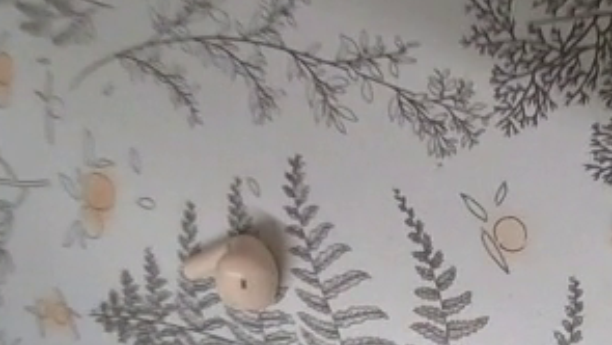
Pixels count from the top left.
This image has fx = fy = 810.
Prompt: How wide must the gripper open to fit around the small cream plastic earbud @ column 239, row 264, in inches?
Response: Around 0.6 inches.

